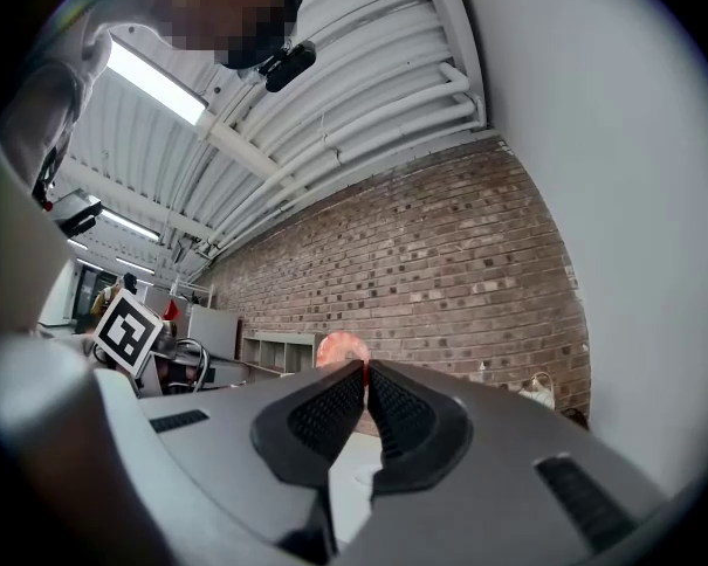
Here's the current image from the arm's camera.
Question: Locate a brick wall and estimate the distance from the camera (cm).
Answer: (454, 259), 83.3 cm

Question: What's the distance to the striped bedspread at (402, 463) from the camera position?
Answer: not found

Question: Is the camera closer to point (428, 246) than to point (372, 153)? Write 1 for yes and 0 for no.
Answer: 1

